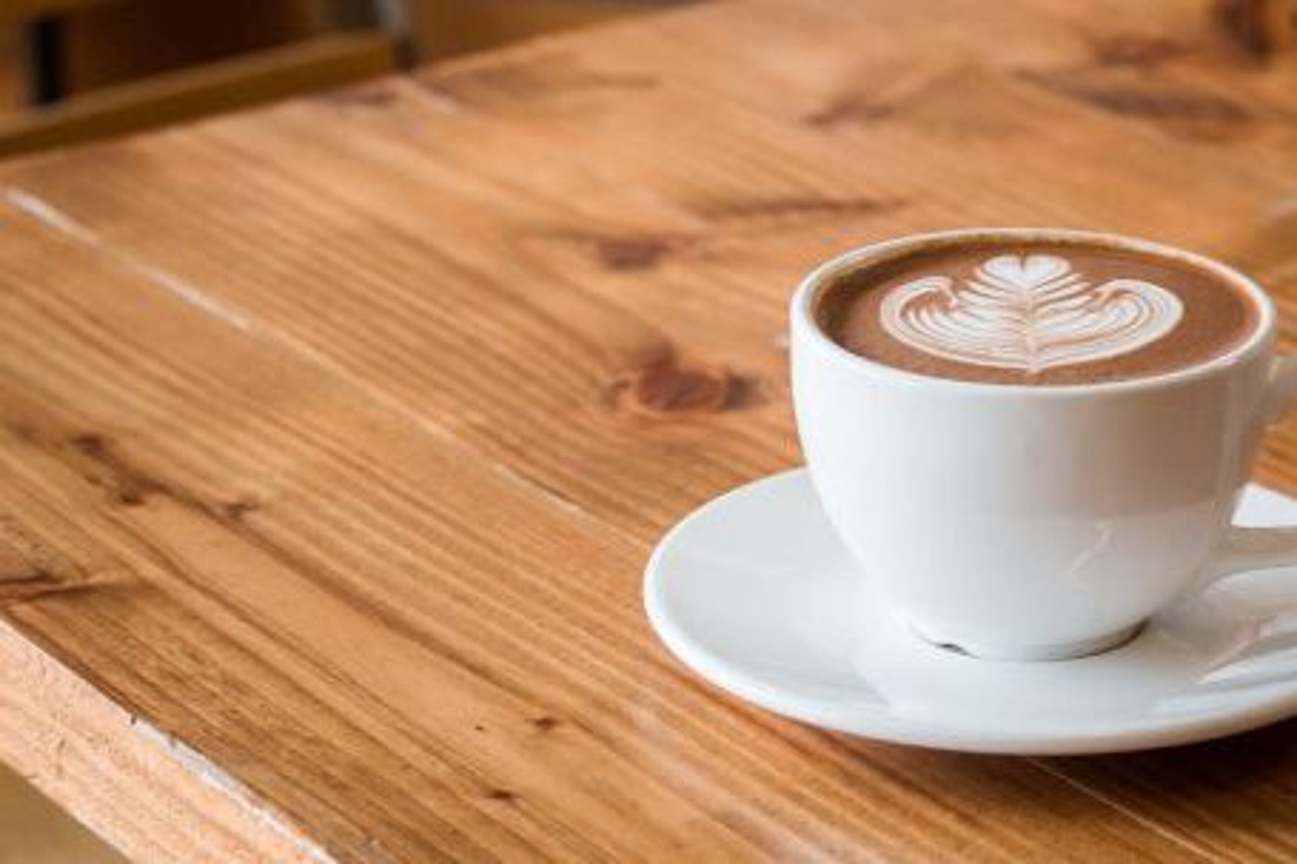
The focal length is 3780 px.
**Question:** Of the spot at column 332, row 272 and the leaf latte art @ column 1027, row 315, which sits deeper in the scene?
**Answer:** I think the spot at column 332, row 272.

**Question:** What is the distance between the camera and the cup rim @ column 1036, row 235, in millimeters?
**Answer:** About 784 mm from the camera.

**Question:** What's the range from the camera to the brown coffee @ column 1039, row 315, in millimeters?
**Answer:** 745 mm or so.

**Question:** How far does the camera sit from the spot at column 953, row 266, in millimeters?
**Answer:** Roughly 777 mm.

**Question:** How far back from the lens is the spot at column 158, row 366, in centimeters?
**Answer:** That's 93 cm.

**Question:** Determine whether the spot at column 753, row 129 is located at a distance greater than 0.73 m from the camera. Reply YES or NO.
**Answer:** YES

